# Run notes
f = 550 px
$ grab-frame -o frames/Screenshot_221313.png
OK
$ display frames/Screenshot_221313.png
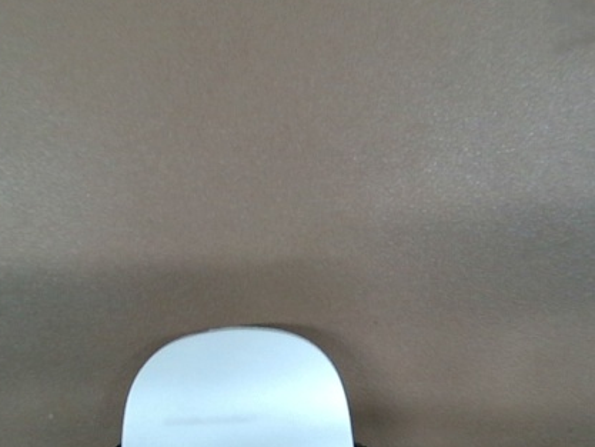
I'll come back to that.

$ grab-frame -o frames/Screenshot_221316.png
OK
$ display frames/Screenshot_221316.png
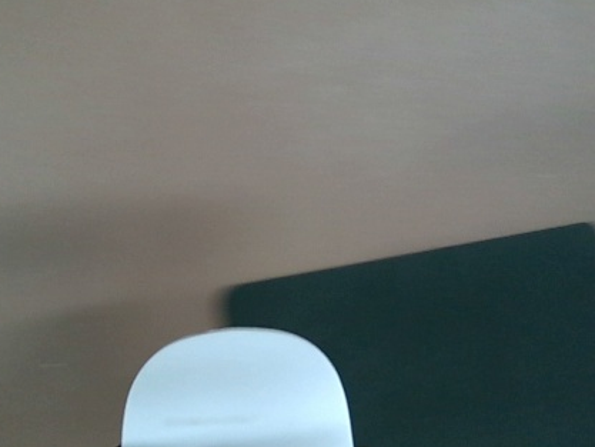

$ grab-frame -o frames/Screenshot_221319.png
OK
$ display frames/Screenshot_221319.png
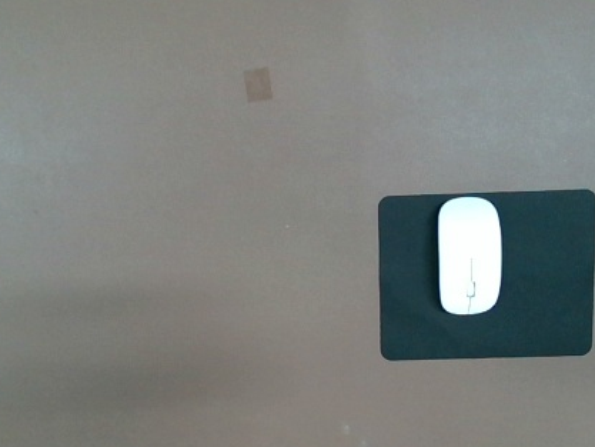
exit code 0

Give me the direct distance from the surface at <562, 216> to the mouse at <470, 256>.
10 centimeters
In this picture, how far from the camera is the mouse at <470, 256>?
53 centimeters
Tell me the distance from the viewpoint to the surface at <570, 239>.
54 centimeters
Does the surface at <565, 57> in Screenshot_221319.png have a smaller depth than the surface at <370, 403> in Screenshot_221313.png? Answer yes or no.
no
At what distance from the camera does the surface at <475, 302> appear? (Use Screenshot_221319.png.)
53 centimeters
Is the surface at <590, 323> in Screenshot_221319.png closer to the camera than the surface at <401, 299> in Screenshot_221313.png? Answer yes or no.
no
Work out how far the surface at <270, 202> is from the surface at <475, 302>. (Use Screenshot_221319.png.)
22 centimeters
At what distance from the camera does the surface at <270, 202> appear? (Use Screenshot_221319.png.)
54 centimeters
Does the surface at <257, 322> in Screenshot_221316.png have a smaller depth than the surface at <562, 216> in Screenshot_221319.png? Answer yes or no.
yes
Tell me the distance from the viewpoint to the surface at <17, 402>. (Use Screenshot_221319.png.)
56 centimeters
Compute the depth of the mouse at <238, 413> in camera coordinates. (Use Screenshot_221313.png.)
14 centimeters
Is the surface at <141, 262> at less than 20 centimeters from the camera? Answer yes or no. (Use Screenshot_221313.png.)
yes
